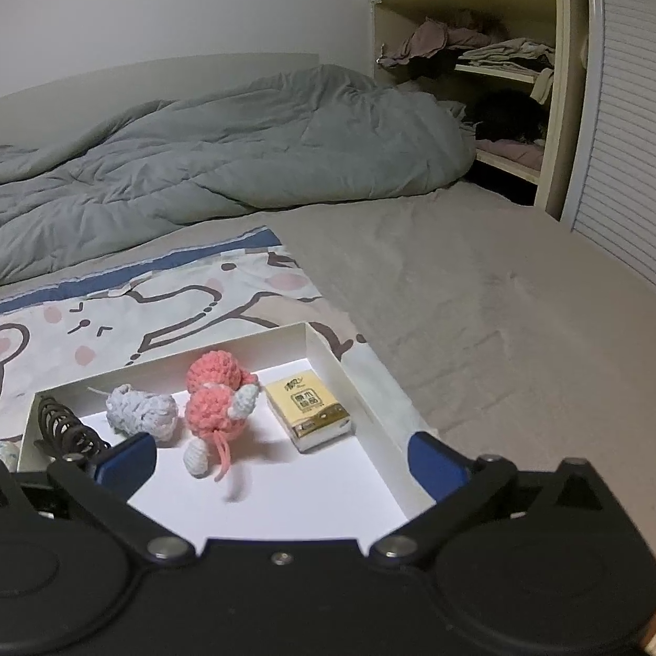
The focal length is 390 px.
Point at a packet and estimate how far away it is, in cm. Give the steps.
Pixel: (309, 402)
Edges: (279, 421), (335, 397)
Apparent size = √((335 − 279)² + (421 − 397)²) = 61 px
True size ≈ 5.6 cm
Depth = focal length × true size ÷ apparent size = 390 × 5.6 ÷ 61 = 35.8 cm
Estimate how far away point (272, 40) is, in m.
1.031
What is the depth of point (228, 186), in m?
0.781
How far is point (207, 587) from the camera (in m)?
0.047
